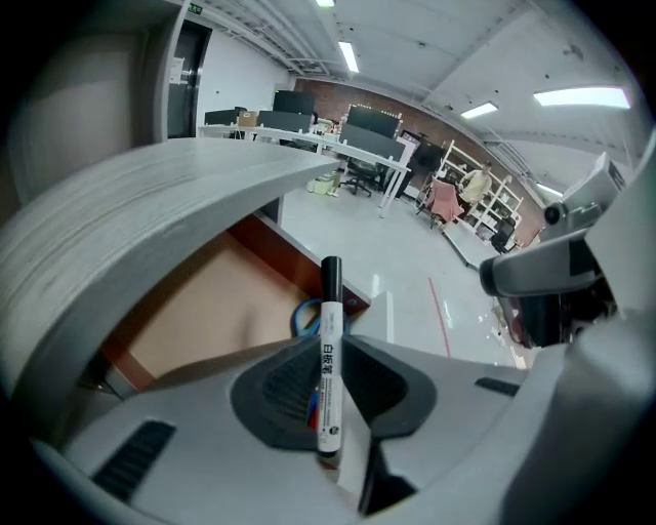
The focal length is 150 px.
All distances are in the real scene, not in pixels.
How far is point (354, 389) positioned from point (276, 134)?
2254mm

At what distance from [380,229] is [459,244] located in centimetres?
140.7

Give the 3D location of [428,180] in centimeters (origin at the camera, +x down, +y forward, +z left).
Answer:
(-191.0, 298.8, -233.6)

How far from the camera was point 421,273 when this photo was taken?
4.391 feet

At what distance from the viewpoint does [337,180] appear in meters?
2.14

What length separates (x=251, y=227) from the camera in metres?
0.16

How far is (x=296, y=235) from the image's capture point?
1225 millimetres

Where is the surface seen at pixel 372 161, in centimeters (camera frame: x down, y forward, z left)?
(-114.6, 153.1, -49.7)

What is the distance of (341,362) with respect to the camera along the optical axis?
0.332 ft

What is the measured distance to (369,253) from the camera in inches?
52.18

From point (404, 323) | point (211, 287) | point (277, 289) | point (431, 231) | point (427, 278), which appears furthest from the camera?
point (431, 231)

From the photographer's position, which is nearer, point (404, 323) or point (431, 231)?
point (404, 323)

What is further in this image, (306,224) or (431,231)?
(431,231)

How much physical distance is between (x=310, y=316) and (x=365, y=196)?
8.636 ft

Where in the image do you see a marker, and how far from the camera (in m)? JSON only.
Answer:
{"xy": [330, 297], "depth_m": 0.109}

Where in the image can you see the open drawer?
[194, 317]

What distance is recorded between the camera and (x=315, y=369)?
0.319 ft

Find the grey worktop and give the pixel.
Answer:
(154,205)

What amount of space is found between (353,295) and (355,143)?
190.8cm

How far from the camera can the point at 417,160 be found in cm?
281.2
